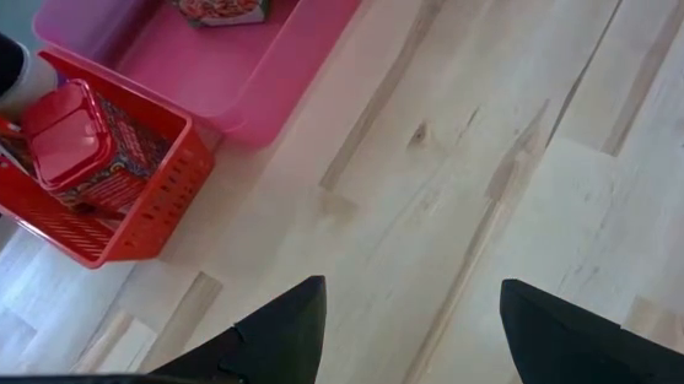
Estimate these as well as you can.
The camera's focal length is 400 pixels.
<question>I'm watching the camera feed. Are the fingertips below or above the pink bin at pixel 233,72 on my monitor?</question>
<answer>below</answer>
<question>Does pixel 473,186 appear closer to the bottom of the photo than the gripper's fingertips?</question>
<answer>no</answer>
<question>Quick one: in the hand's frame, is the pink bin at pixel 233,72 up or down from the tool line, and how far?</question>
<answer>6 cm up</answer>
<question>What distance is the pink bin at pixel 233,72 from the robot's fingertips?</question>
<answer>approx. 29 cm</answer>
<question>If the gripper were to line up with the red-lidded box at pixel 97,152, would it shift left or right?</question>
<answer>left</answer>
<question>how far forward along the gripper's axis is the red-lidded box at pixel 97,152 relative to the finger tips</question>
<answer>approx. 13 cm</answer>
